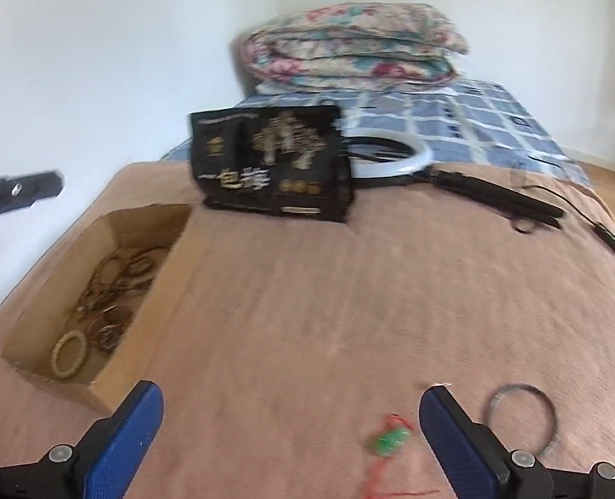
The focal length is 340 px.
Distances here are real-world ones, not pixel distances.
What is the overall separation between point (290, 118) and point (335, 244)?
16.8cm

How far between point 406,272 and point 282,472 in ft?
0.784

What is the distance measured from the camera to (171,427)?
0.799ft

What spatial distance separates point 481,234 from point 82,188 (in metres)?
0.714

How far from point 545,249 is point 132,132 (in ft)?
2.757

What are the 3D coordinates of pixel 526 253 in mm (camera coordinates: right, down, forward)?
(275, -2, 366)

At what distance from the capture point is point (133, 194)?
0.601m

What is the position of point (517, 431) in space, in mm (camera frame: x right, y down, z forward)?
(172, 138, 207)

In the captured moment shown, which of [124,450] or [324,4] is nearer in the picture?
[124,450]

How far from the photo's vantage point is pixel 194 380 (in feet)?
0.916

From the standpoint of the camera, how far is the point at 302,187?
436 millimetres

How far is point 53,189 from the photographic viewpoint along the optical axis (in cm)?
17.9

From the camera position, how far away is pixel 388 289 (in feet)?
1.129

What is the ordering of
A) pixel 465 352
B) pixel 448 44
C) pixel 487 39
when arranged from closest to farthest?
pixel 465 352 → pixel 448 44 → pixel 487 39

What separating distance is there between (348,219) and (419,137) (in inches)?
15.49

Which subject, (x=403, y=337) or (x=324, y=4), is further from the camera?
(x=324, y=4)

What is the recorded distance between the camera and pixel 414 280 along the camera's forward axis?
351 mm

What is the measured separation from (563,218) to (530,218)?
5.2cm

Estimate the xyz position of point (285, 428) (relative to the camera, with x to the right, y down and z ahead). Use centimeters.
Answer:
(-1.6, 13.9, 23.8)

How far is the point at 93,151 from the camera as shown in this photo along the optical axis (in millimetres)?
599

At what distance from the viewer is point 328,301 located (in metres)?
0.340

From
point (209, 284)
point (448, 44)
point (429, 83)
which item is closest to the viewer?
point (209, 284)
